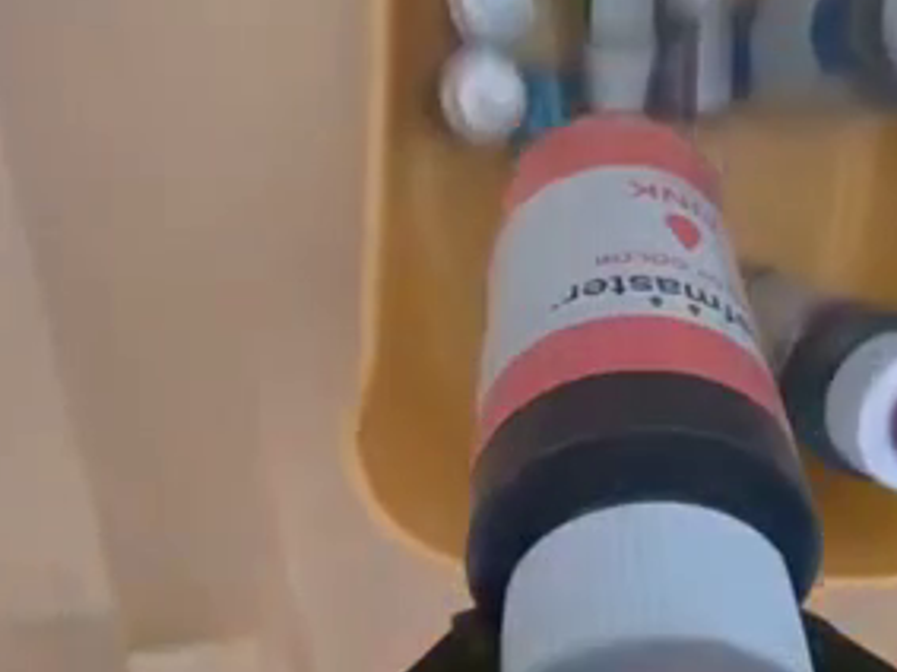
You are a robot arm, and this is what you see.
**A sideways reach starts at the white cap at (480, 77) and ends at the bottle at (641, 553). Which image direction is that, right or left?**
right

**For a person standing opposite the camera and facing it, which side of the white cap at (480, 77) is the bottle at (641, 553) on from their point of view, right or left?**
left

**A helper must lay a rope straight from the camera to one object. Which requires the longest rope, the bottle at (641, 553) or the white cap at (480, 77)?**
the white cap

